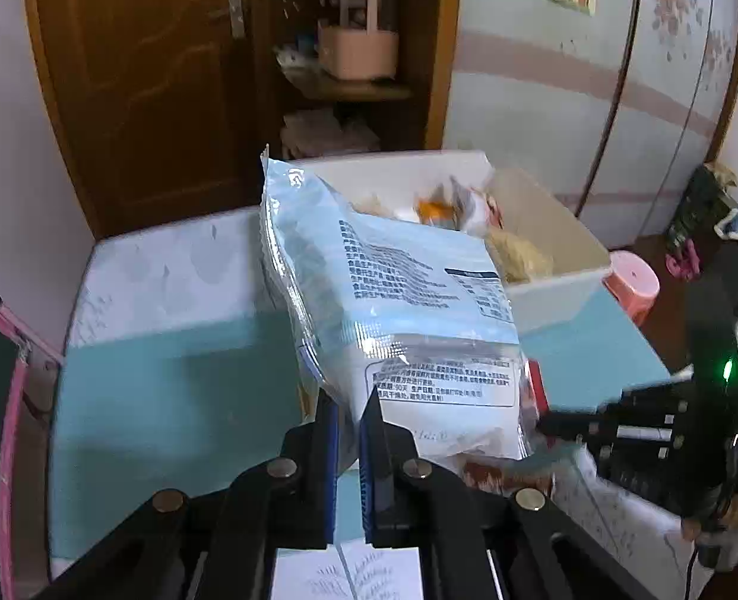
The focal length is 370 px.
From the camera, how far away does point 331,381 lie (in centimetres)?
10.6

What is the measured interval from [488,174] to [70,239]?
1.500m

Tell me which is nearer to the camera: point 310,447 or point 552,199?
point 310,447

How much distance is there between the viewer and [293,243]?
0.123 meters

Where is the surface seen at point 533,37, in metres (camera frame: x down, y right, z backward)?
(-0.716, 0.469, -0.735)

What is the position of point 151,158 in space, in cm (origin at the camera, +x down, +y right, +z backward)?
(-58.5, -87.9, -121.7)

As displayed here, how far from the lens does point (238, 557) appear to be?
0.147ft

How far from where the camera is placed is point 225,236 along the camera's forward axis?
1.443 feet

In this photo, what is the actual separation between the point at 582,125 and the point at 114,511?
146.9 cm

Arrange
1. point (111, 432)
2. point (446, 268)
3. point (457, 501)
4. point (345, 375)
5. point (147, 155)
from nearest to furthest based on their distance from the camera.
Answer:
point (457, 501)
point (345, 375)
point (446, 268)
point (111, 432)
point (147, 155)

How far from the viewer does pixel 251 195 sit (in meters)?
1.525

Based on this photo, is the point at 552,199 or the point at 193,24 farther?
the point at 193,24

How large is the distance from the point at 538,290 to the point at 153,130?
57.44 inches

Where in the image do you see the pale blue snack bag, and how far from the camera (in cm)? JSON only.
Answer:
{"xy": [390, 306], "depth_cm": 11.6}

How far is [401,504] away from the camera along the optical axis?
0.214 feet

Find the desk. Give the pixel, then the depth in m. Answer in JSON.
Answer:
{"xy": [177, 378], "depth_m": 0.297}

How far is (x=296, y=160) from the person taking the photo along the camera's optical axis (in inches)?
43.76

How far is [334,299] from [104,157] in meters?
1.571

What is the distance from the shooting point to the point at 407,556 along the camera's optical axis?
0.212m
